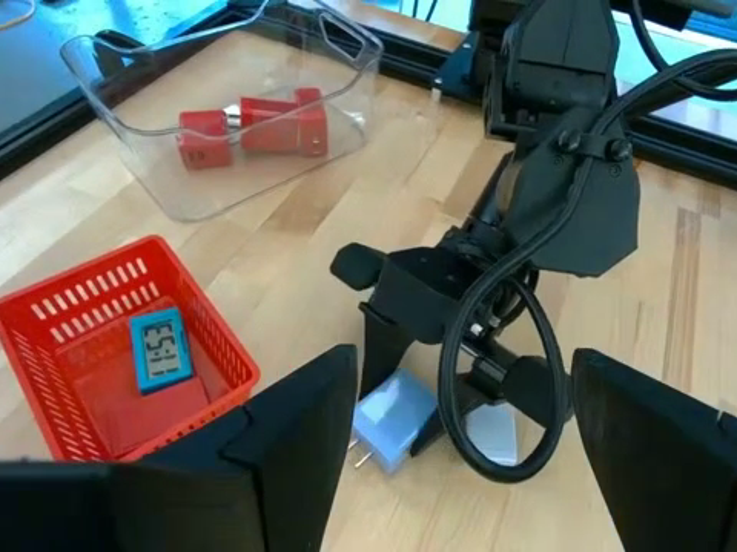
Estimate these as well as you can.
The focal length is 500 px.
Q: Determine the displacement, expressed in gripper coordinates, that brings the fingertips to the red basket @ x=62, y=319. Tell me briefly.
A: Move 26.3 centimeters left, 9.0 centimeters down and 22.3 centimeters forward.
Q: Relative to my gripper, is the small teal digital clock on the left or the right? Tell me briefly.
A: Left, I think.
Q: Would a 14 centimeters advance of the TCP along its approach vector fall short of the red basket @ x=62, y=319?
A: Yep.
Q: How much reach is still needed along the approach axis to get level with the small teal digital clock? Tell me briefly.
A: 22.0 centimeters.
